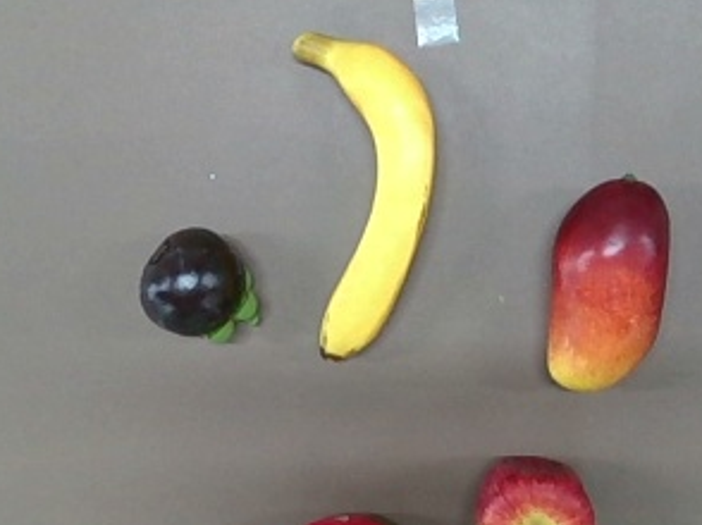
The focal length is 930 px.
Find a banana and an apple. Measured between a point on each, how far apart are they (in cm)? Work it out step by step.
Banana: pixel (383, 89), depth ≈ 51.5 cm
Apple: pixel (531, 504), depth ≈ 50.0 cm
Difference across the image ≈ 24.1 cm
Depth difference = 51.5 - 50.0 = 1.5 cm
Distance = √(difference across the image² + depth difference²) = √(24.1² + 1.5²) = 24.1 cm
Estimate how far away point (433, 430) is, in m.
0.567
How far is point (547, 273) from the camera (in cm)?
54.9
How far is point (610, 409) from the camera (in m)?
0.556
